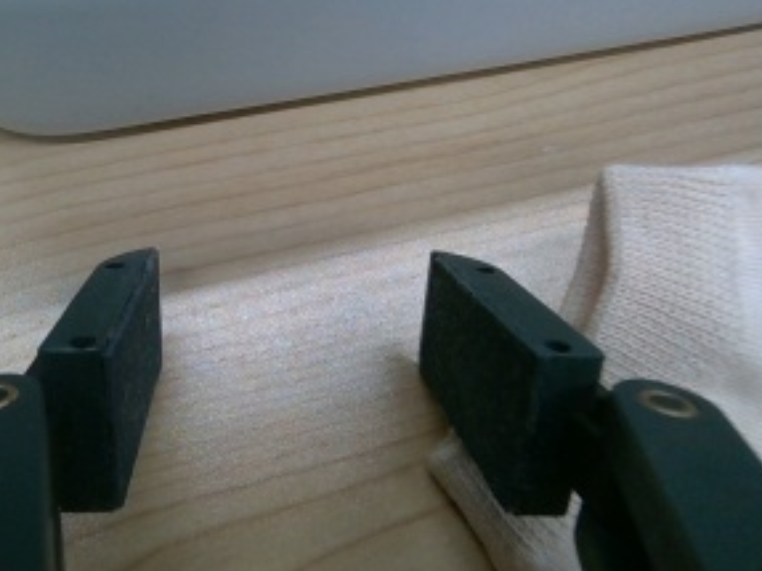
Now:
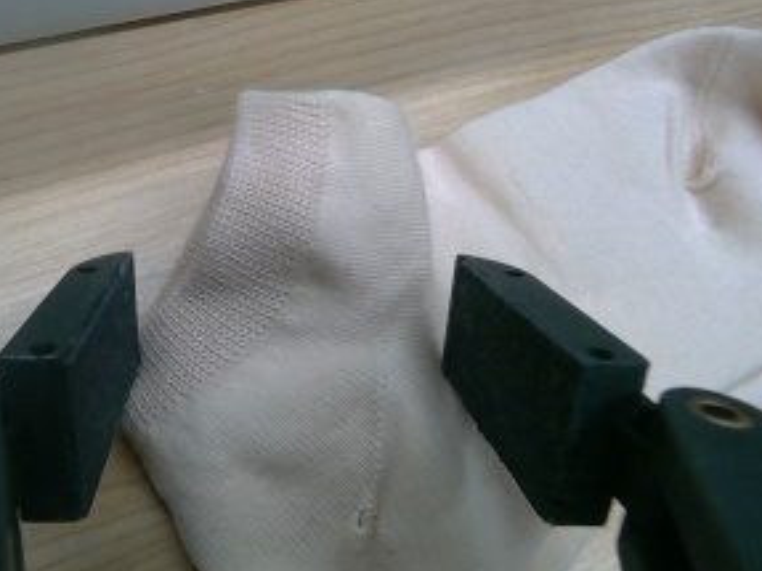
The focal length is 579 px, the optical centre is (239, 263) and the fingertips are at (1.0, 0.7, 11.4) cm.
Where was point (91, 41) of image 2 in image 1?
[425, 91]
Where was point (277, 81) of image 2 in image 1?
[630, 142]
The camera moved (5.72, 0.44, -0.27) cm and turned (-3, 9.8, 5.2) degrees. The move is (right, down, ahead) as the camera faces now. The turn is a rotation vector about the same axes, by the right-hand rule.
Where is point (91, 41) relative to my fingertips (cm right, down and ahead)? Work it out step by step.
Match in image 1: (425, 91)
Lens distortion: small
Corrected for the turn = (425, 91) rotated by (3, -9.8, -5.2) degrees = (306, 53)
Parallax in x = 306 - 91 = 215 px
Pixels from centre = 306 - 239 = 67 px
Depth = (focal length * move right - pixels from centre * move ahead) / parallax = (579 * 5.72 - 67 * (-0.27)) / 215 = (3311.88 - (-18.09)) / 215 = 3329.97 / 215 = 15.5 cm
Right of the camera = (x - centre x) * depth / focal length = (91 - 239) * 15.5 / 579 = -4.0 cm
Down from the camera = (y - centre y) * depth / focal length = (41 - 263) * 15.5 / 579 = -5.9 cm
Offset = (right, down, depth) - fingertips = (-4.0, -5.9, 15.5) - (1.0, 0.7, 11.4) = (-5.0, -6.6, 4.1) cm
Between the fingers? no
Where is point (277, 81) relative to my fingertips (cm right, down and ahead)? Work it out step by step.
Match in image 1: (630, 142)
Lens distortion: small
Corrected for the turn = (630, 142) rotated by (3, -9.8, -5.2) degrees = (491, 94)
Parallax in x = 491 - 277 = 214 px
Pixels from centre = 491 - 239 = 252 px
Depth = (focal length * move right - pixels from centre * move ahead) / parallax = (579 * 5.72 - 252 * (-0.27)) / 214 = (3311.88 - (-68.04)) / 214 = 3379.92 / 214 = 15.8 cm
Right of the camera = (x - centre x) * depth / focal length = (277 - 239) * 15.8 / 579 = 1.0 cm
Down from the camera = (y - centre y) * depth / focal length = (81 - 263) * 15.8 / 579 = -5.0 cm
Offset = (right, down, depth) - fingertips = (1.0, -5.0, 15.8) - (1.0, 0.7, 11.4) = (0.0, -5.7, 4.4) cm
Between the fingers? no
